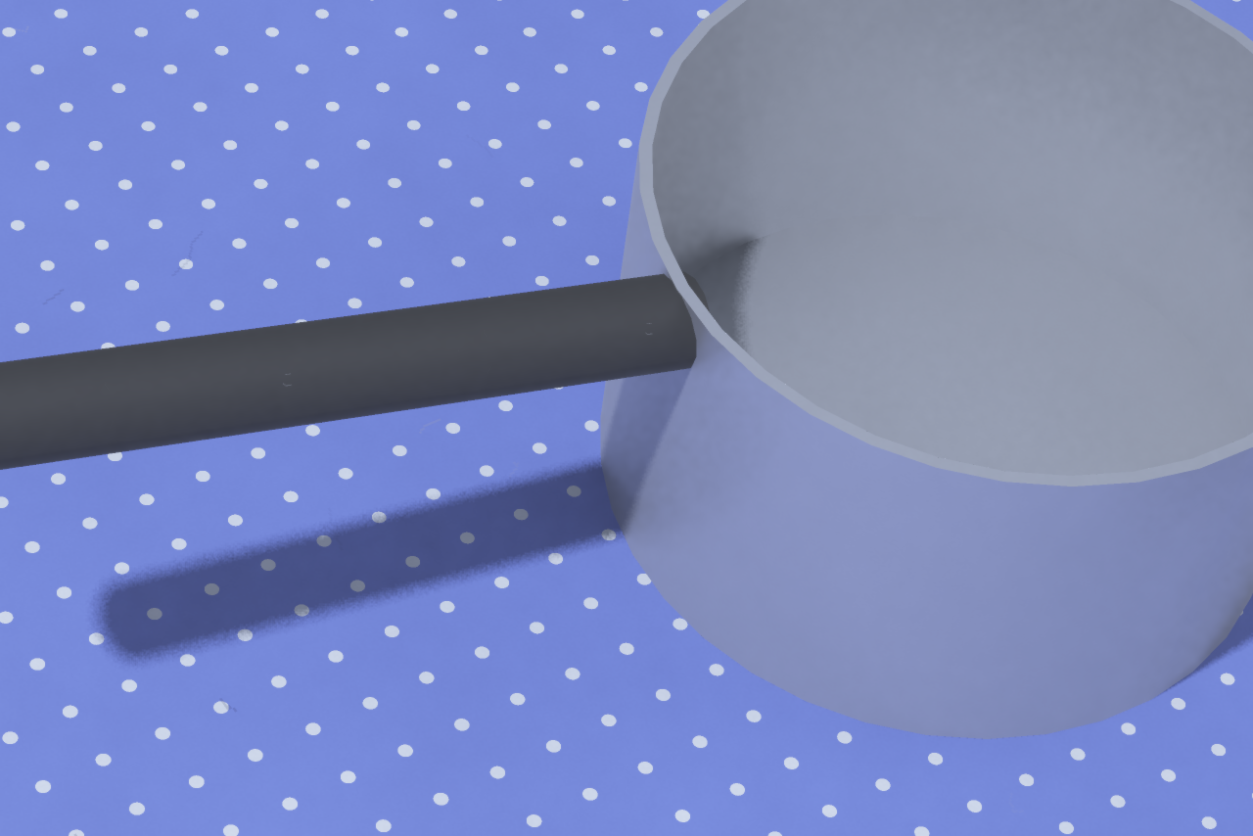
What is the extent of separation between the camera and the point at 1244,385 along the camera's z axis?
103.5 centimetres

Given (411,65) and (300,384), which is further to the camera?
(411,65)

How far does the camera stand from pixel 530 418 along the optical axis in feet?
3.33

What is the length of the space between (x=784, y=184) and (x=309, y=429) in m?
0.14

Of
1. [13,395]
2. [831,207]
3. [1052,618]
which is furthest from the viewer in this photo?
[831,207]

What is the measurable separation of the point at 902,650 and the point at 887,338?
0.12 meters

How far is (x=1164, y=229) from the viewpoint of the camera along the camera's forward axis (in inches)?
41.07

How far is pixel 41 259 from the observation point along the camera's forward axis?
40.53 inches

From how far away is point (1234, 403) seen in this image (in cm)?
104.1

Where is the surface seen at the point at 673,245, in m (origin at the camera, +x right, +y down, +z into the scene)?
(0.012, -0.042, 1.026)

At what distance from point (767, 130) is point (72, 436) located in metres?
0.24

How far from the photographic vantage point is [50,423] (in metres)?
0.84

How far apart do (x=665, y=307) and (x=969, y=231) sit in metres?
0.17

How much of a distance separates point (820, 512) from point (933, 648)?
4.6 centimetres

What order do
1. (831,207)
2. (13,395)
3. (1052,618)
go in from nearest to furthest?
(13,395) < (1052,618) < (831,207)

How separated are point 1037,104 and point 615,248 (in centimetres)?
11.1

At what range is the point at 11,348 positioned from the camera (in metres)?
1.01

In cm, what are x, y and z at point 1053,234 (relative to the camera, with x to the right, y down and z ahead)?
(10.9, -4.7, 106.6)

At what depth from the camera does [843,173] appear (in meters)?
1.05

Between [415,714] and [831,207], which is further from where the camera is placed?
[831,207]

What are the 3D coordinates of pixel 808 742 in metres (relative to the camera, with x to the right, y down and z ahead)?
(0.042, 0.074, 0.962)

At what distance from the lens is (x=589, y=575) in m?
0.99
